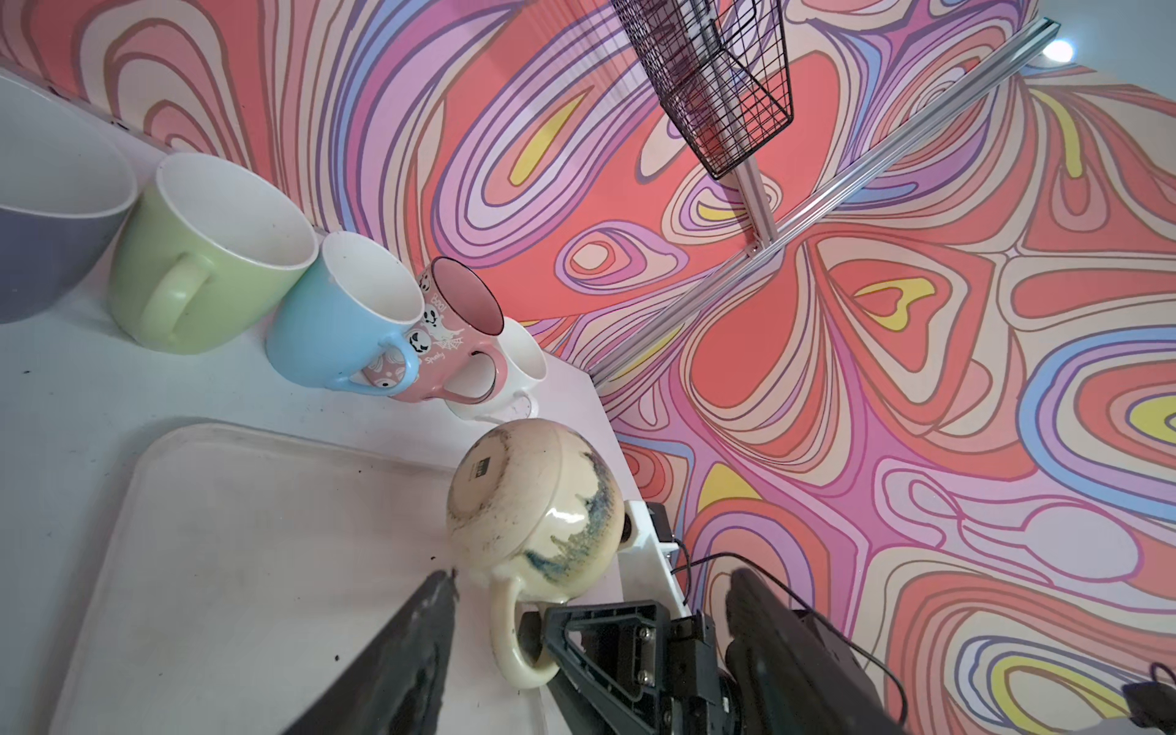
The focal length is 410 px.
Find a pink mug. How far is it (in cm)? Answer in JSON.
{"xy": [459, 325], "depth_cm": 36.0}
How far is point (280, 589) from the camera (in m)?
0.245
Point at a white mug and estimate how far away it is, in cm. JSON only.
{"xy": [528, 350], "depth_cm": 49.1}
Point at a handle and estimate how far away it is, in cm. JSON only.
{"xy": [528, 675], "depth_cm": 21.1}
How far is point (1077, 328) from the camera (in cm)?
55.3
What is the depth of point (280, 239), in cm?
28.6
